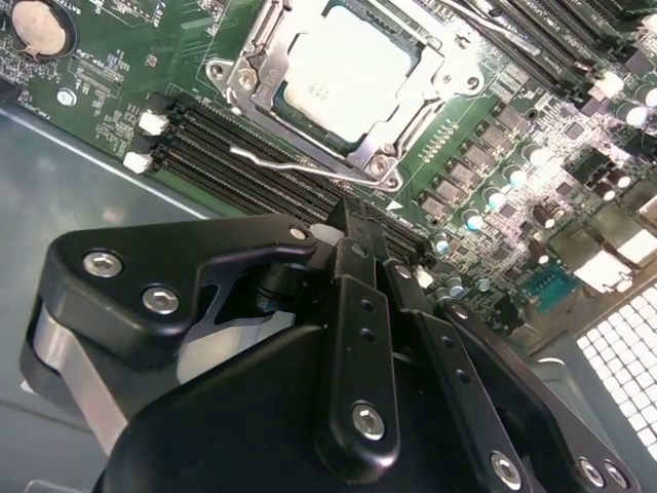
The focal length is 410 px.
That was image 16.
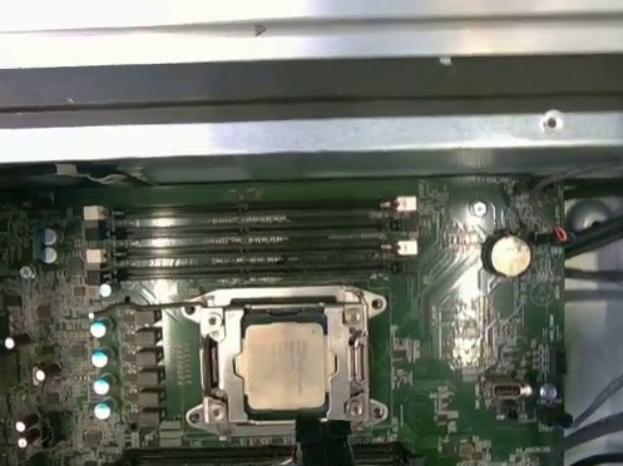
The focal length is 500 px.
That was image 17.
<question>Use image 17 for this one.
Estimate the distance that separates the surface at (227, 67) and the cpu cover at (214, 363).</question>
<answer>17.8cm</answer>
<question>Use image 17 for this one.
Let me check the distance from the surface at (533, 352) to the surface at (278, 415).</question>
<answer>13.3cm</answer>
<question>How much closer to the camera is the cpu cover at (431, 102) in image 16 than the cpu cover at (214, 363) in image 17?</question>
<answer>7.0cm</answer>
